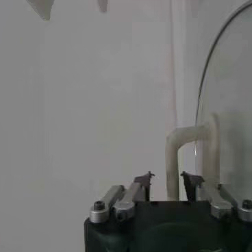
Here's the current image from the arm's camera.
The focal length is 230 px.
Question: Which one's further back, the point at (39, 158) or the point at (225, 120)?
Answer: The point at (39, 158).

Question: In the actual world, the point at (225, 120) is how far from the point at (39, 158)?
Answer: 42.6 cm.

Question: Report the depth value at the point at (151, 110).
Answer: 53.7 cm.

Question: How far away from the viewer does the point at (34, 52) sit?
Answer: 51.4 cm.

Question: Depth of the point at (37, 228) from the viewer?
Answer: 54.1 cm.

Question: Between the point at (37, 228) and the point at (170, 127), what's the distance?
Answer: 38.5 cm.

